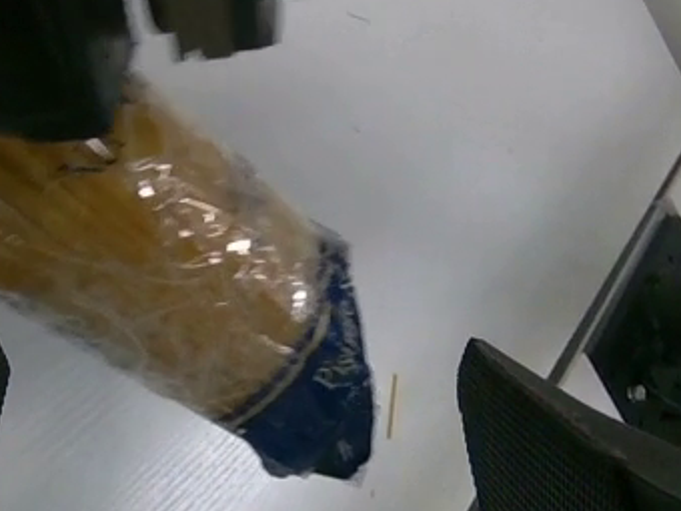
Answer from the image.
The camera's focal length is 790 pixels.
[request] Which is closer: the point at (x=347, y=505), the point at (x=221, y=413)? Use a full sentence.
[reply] Comparing how far the point at (x=347, y=505) and the point at (x=221, y=413) are from the camera, the nearer is the point at (x=221, y=413).
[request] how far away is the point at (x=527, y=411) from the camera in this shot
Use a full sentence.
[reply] The point at (x=527, y=411) appears at a camera distance of 11.2 centimetres.
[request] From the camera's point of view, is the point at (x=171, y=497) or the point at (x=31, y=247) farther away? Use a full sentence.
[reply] In this photo, of the point at (x=31, y=247) and the point at (x=171, y=497), the more distant one is the point at (x=171, y=497).
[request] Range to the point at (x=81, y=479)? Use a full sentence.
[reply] The estimated depth of the point at (x=81, y=479) from the camera is 28.2 centimetres.
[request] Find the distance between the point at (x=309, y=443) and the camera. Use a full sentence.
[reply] The distance from the camera to the point at (x=309, y=443) is 16.0 centimetres.
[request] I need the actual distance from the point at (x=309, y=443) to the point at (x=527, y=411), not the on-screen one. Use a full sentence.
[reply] distance from the point at (x=309, y=443) to the point at (x=527, y=411) is roughly 6.0 centimetres
